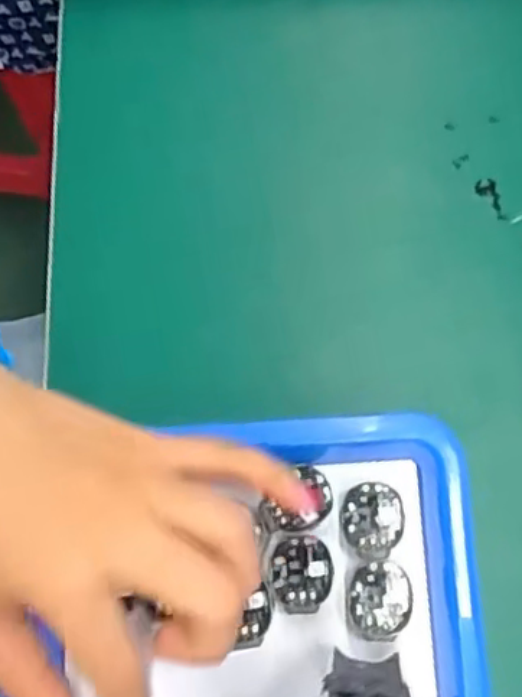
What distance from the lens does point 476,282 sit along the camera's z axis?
0.356 m

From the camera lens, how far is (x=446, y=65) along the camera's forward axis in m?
0.376

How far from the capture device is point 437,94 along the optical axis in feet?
1.224

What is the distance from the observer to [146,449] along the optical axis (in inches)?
11.24

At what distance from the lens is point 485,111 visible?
371 millimetres

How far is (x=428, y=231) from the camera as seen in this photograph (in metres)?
0.363

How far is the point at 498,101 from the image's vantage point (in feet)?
1.216

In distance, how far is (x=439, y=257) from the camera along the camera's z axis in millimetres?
360

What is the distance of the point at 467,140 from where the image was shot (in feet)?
1.212
